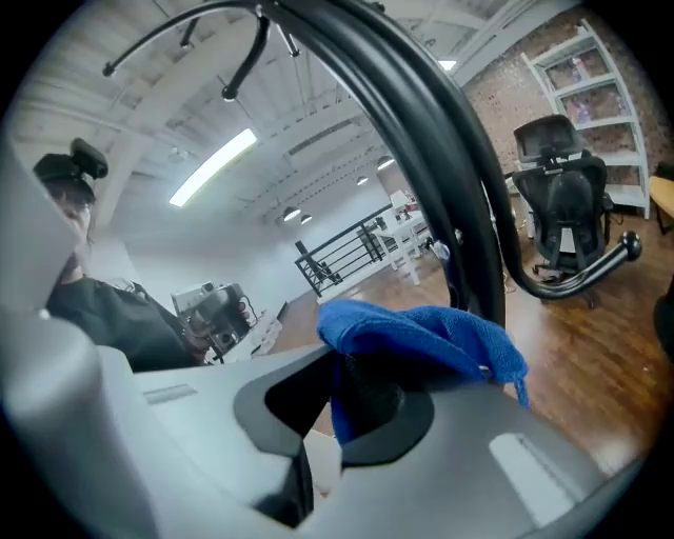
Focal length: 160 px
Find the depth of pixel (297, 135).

Roughly 2159 millimeters from the viewpoint.

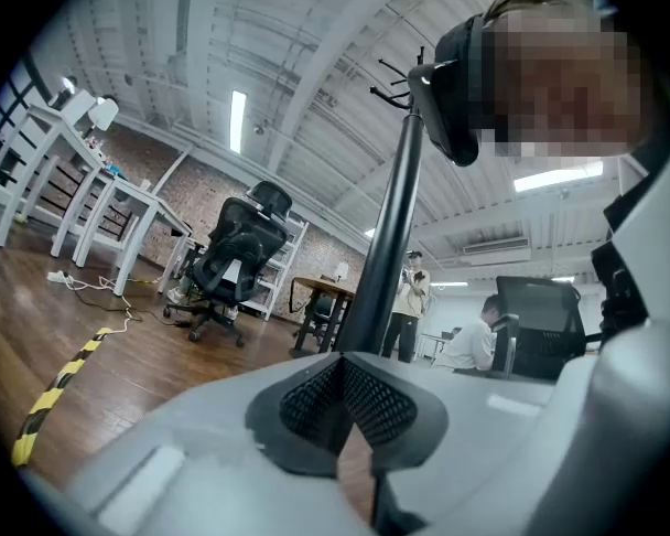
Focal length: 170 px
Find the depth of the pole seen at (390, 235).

Roughly 219 millimeters from the viewpoint.

